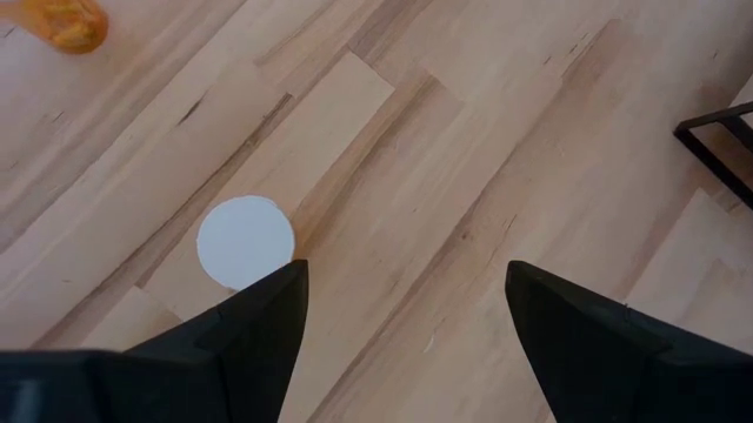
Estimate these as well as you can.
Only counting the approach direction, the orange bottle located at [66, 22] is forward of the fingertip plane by 146 mm.
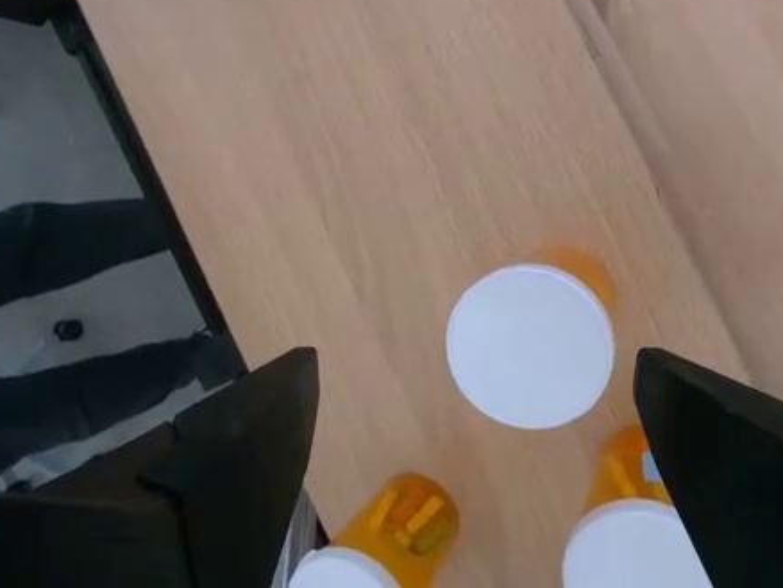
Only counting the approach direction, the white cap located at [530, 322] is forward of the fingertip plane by 43 mm.
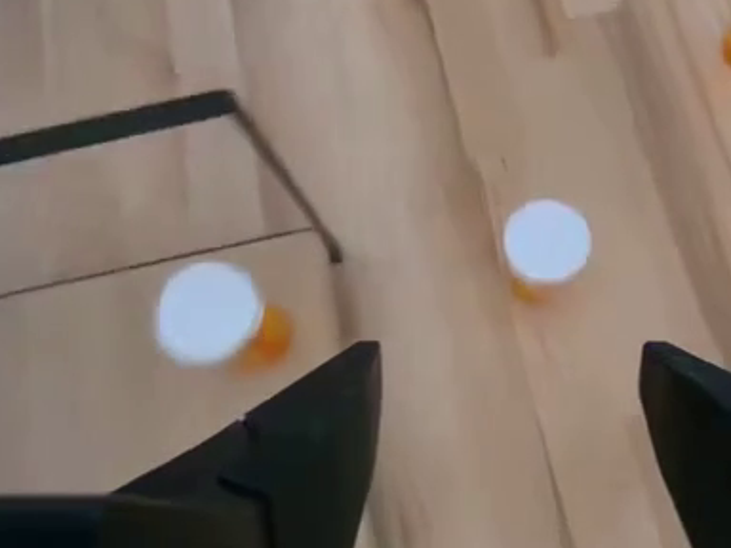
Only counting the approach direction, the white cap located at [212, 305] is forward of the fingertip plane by 149 mm.
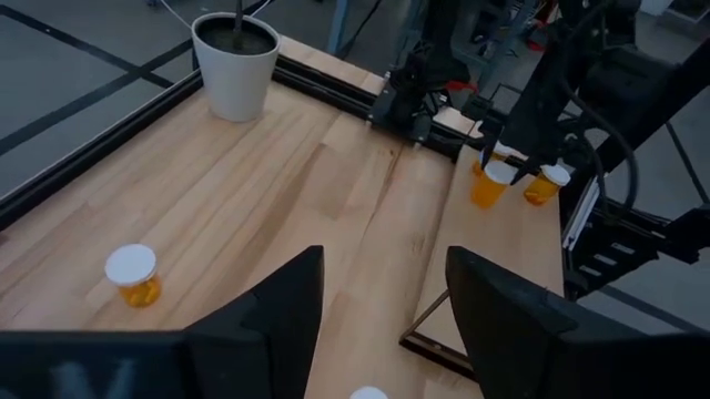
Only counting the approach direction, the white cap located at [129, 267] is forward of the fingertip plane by 221 mm.
